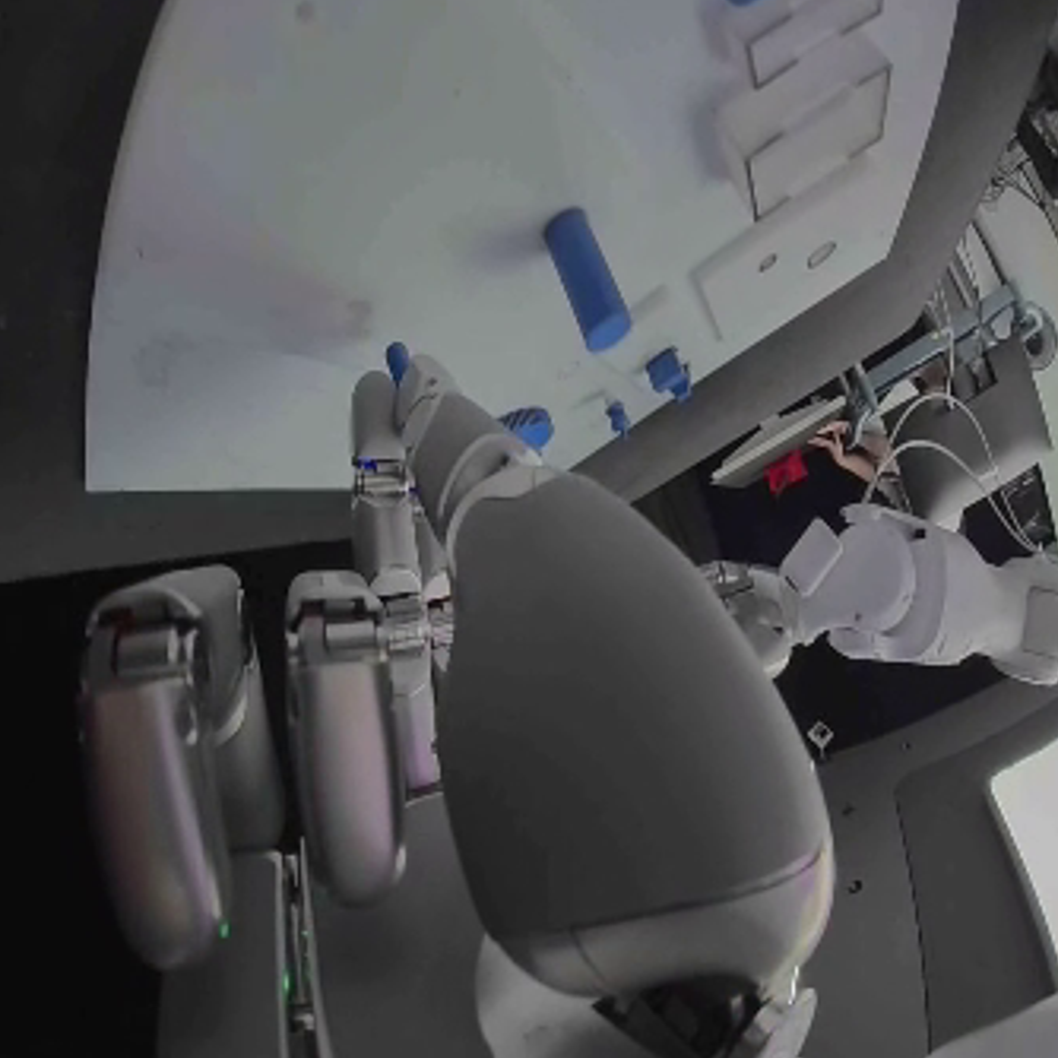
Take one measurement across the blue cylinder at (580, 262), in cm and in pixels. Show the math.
Actual size ≈ 4.4 cm
Opposite edges: (561, 212), (613, 344)
Size in the image = √((613 - 561)² + (344 - 212)²) = 142 px
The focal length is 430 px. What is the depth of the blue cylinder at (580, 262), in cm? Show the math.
Distance from the camera = focal length · actual size / size in the image = 430 · 4.4 / 142 = 13.3 cm
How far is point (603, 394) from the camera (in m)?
0.296
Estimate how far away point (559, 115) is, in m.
0.104
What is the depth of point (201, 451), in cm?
16.4
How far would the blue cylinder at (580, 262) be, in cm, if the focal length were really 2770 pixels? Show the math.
Distance from the camera = focal length · actual size / size in the image = 2770 · 4.4 / 142 = 85.8 cm
